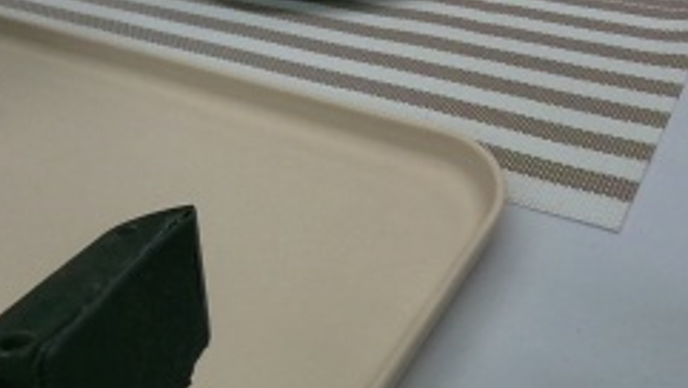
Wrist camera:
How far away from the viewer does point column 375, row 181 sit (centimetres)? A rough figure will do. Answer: 21 cm
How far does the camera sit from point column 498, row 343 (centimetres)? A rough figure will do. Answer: 16 cm
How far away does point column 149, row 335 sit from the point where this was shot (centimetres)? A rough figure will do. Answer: 8 cm
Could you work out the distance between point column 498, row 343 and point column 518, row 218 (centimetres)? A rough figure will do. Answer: 5 cm
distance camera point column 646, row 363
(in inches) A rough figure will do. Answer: 6 in
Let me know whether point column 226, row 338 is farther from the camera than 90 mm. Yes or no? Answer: yes
